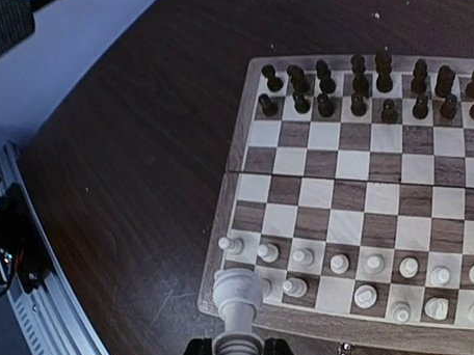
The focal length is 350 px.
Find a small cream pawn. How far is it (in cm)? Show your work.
Position in the image: (294, 288)
Opposite edges: (282, 284), (307, 290)
Span in the image = √((307 − 282)² + (290 − 284)²) = 26 px
Physical span ≈ 2.2 cm
Distance = focal length × physical span / span in the image = 350 × 2.2 / 26 = 29.6 cm
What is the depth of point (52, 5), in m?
0.49
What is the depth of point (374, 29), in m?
0.38
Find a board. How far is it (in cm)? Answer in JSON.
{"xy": [359, 187], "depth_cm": 30.3}
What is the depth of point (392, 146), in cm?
30.3
